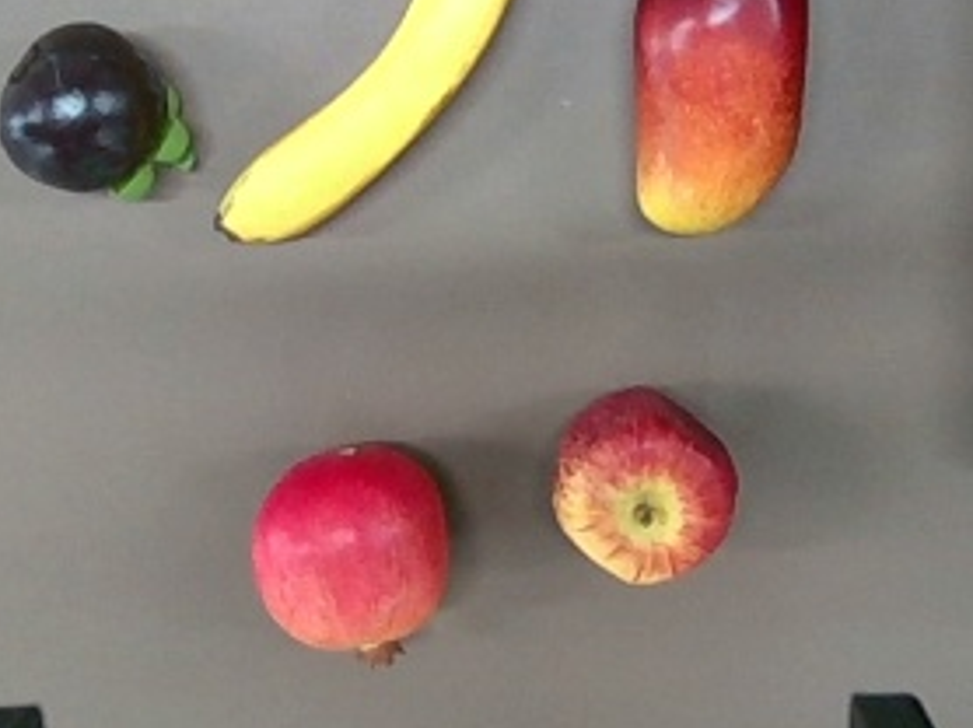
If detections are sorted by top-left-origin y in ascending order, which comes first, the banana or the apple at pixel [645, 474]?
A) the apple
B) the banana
B
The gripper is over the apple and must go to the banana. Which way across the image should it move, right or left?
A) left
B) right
A
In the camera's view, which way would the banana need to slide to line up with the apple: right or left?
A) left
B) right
B
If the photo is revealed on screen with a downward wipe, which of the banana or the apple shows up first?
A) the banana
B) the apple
A
